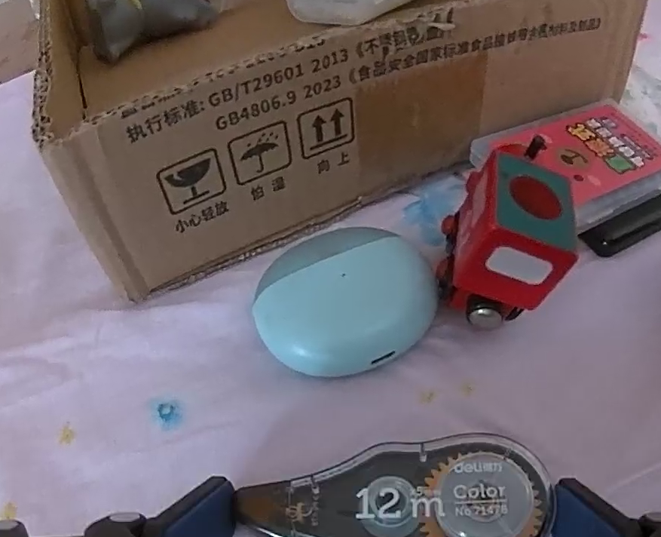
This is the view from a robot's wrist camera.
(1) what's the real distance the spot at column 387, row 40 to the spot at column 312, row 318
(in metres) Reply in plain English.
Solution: About 0.092 meters.
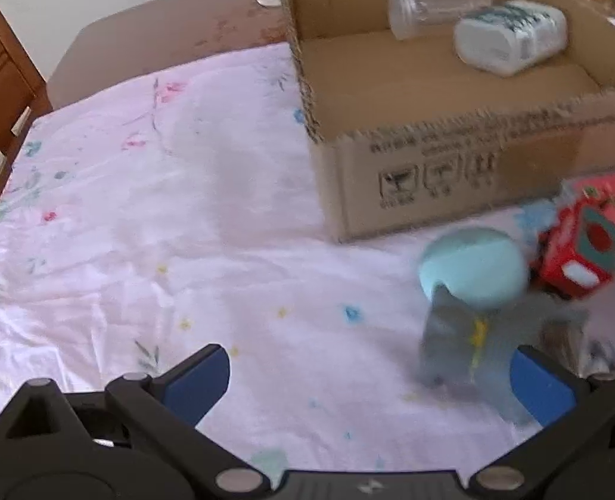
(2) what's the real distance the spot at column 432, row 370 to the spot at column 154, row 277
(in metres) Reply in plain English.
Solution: About 0.170 meters.
